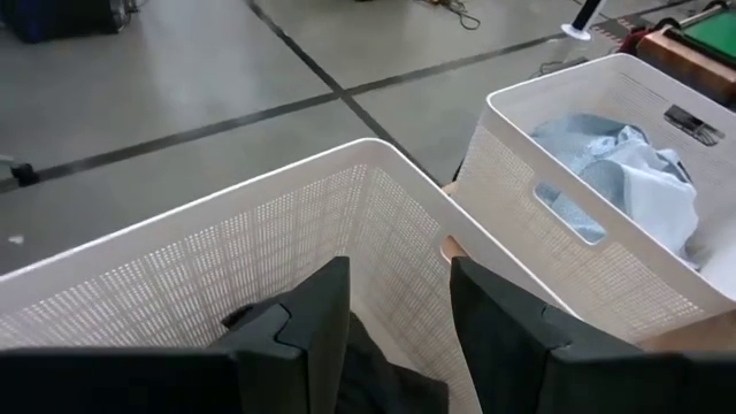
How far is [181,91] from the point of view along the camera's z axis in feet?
6.500

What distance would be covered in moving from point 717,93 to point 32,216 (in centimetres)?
249.0

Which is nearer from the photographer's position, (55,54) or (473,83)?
(55,54)

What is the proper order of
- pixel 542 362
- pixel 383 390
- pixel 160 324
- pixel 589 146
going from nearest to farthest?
pixel 542 362
pixel 160 324
pixel 383 390
pixel 589 146

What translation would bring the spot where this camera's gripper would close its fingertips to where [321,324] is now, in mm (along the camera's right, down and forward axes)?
(-19, 1, -44)

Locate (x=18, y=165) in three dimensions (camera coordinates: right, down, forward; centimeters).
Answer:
(-136.4, -17.7, 142.9)

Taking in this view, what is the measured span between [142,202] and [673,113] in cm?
166.6

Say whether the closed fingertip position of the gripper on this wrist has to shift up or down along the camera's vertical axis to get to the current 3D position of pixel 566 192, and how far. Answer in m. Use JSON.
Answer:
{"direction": "up", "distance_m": 0.037}

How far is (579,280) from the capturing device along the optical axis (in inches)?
15.73

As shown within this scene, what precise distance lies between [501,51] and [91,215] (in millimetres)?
3216

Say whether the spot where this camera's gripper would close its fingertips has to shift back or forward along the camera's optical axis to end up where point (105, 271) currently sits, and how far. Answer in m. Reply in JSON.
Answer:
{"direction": "forward", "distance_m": 0.132}

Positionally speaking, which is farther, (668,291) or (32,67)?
(32,67)

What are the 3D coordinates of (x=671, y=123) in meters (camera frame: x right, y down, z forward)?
(0.463, -0.134, 0.568)

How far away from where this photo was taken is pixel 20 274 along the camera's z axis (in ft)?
0.676

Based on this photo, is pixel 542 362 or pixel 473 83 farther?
pixel 473 83

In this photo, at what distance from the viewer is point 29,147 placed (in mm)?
1549

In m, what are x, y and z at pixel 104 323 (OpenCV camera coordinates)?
(-0.193, 0.082, 0.267)

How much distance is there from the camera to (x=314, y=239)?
0.389 m

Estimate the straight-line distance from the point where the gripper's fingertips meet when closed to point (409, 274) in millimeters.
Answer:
276

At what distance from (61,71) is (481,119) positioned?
7.663 ft

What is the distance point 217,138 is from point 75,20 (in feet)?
3.721

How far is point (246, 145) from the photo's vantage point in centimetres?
182.9

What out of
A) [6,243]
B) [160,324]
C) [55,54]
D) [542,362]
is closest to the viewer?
[542,362]

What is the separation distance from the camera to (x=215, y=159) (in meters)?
1.725

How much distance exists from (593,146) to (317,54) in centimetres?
245.3

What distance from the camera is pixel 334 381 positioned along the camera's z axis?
81 millimetres

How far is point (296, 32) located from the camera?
2.754m
